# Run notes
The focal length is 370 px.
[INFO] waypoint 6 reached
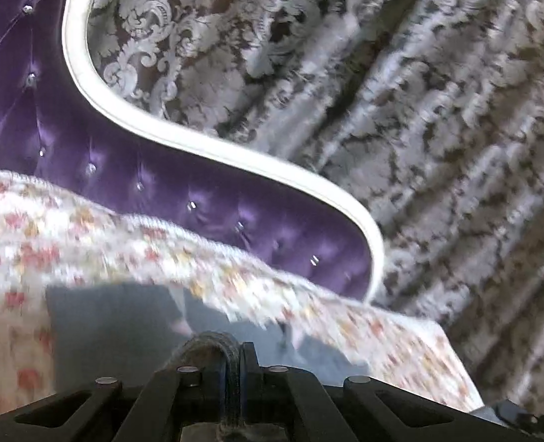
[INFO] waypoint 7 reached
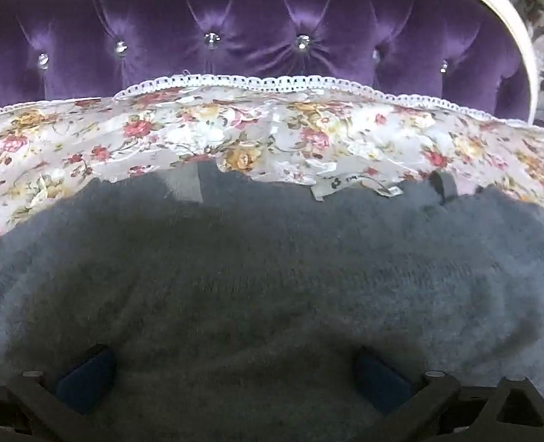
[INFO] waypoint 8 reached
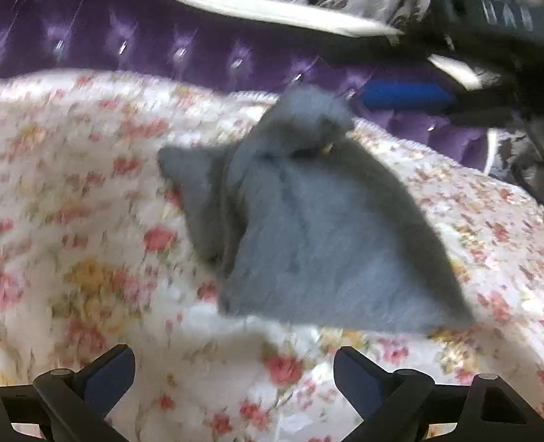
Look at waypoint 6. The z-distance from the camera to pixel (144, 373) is 0.310 m.
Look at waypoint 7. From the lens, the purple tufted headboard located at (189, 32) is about 0.334 m away.
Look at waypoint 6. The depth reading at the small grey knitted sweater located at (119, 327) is 0.340 m.
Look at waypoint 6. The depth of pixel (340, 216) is 0.733 m.
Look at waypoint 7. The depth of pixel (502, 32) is 0.372 m.
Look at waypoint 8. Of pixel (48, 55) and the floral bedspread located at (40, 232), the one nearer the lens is the floral bedspread located at (40, 232).
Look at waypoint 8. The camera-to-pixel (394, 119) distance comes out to 0.608 m.
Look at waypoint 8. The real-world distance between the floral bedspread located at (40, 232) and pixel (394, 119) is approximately 0.573 m.
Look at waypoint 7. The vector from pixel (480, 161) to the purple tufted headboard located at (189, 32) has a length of 0.297 m.
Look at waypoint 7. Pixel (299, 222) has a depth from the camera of 0.193 m.
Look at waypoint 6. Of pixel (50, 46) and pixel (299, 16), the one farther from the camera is pixel (299, 16).
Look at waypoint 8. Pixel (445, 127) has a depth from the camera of 0.634 m.
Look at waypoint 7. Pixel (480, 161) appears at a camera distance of 0.292 m.
